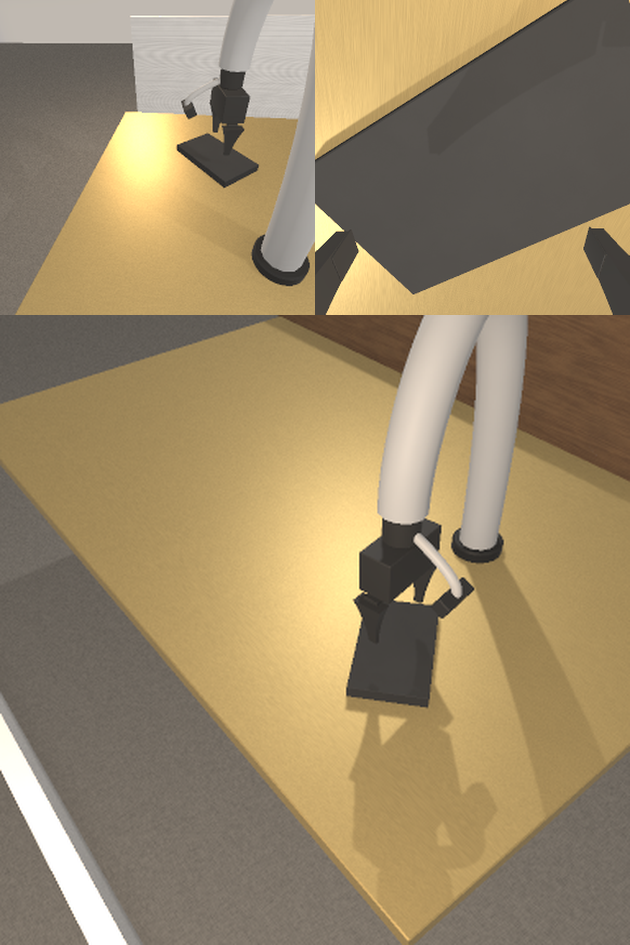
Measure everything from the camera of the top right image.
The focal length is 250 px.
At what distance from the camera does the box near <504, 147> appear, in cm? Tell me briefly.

Roughly 13.7 centimetres from the viewpoint.

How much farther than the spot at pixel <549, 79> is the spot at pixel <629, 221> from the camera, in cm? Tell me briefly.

Around 5.8 centimetres, I think.

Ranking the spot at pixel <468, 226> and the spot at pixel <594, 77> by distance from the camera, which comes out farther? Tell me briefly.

The spot at pixel <468, 226>.

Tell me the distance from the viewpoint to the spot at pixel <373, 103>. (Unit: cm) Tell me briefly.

It's about 15.0 centimetres away.

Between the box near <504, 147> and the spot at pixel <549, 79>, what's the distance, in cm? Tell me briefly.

Around 4.0 centimetres.

